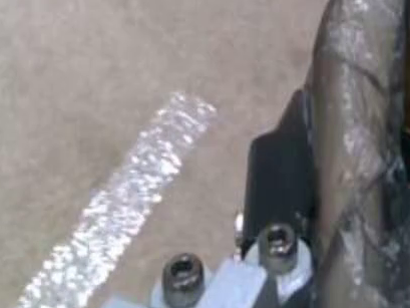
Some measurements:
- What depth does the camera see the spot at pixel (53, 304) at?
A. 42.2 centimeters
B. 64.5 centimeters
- A.
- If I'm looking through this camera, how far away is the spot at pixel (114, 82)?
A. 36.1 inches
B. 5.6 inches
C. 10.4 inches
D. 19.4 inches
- D.
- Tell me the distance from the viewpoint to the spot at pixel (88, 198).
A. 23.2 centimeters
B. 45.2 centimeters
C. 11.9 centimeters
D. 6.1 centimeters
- B.
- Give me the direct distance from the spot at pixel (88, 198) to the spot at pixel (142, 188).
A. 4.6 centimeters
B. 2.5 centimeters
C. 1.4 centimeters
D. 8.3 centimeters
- A.
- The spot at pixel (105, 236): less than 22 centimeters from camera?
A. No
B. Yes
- A.
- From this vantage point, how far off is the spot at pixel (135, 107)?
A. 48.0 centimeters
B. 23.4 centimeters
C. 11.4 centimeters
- A.
